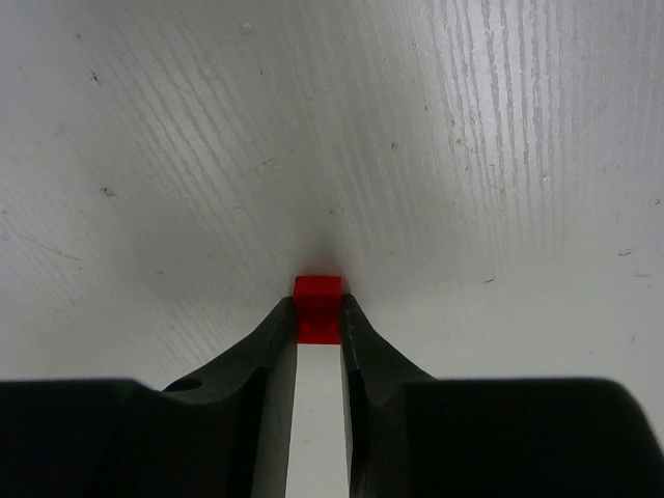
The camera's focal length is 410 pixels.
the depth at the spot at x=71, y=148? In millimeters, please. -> The depth is 122 mm.
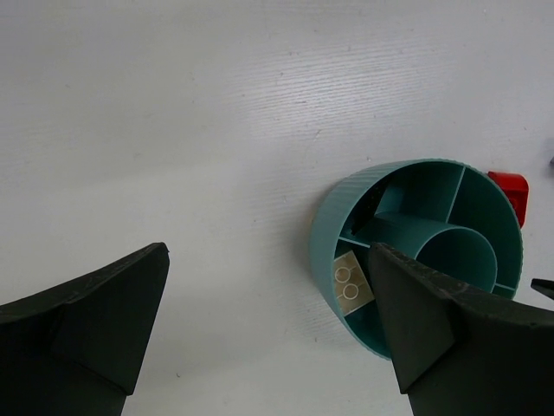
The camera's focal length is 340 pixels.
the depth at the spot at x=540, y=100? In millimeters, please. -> The depth is 344 mm.
